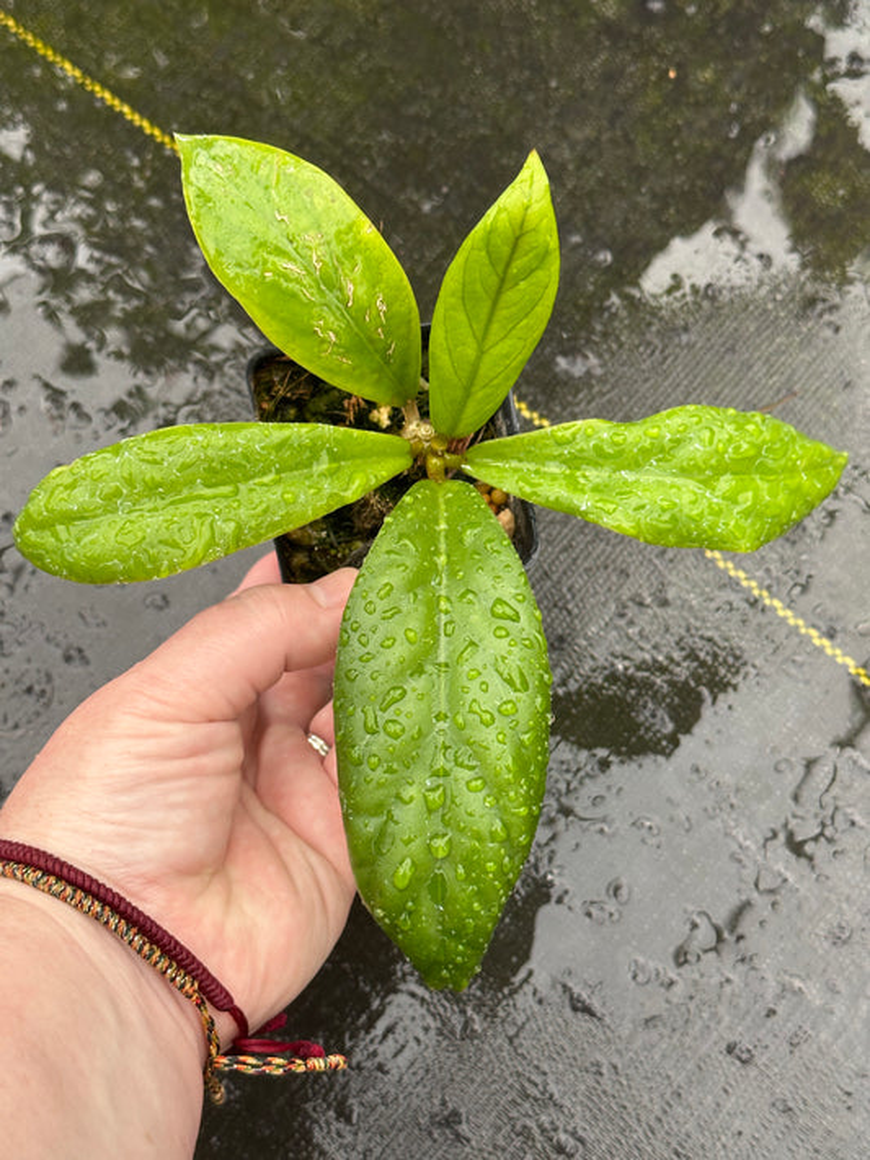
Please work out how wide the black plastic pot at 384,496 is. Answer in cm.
Something like 8.4 cm.
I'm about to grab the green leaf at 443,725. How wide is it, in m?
Around 0.046 m, I'd say.
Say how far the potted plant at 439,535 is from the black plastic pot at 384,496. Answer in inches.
I'd say 2.3 in.
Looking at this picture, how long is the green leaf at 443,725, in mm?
Maybe 112 mm.
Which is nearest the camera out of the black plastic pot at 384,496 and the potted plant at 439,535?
The potted plant is the nearer one.
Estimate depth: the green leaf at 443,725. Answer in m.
0.275 m, roughly.
